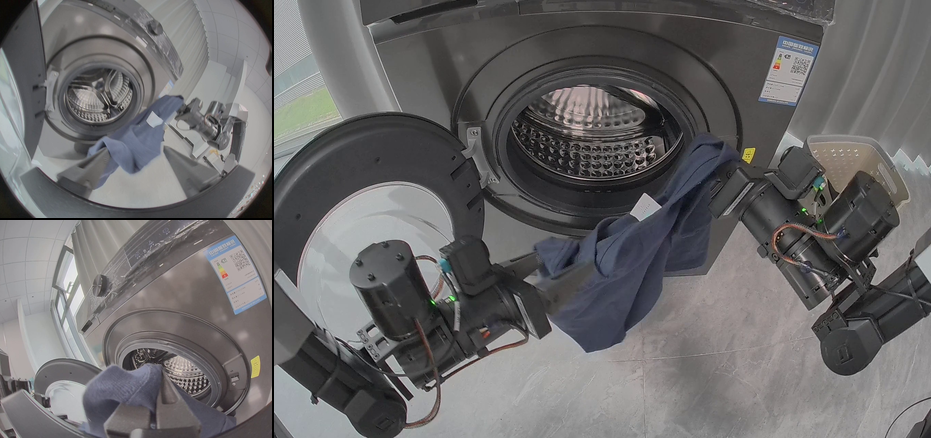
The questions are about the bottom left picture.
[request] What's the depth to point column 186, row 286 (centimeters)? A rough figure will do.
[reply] I'd estimate 13 cm.
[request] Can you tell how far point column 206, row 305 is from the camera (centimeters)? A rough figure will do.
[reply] Looks like 12 cm.
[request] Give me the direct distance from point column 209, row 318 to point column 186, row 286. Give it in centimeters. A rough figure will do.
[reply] ~6 cm
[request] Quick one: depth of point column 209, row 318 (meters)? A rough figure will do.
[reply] Estimated at 0.12 m.
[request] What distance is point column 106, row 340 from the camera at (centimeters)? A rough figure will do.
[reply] That's 32 cm.
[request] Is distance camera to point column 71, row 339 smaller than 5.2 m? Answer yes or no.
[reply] Yes
